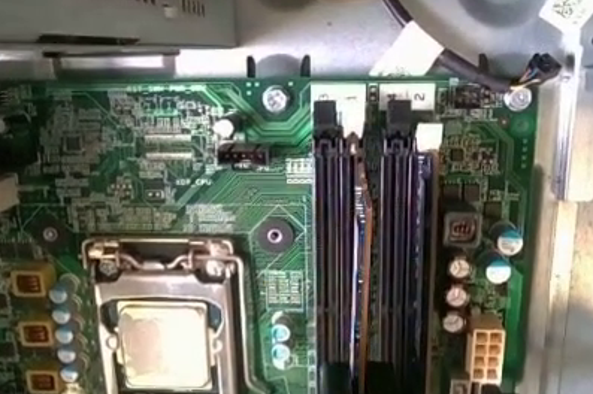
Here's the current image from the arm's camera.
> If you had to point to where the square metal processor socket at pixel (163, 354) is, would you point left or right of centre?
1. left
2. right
1
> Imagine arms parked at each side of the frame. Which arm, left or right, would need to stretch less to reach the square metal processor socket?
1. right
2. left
2
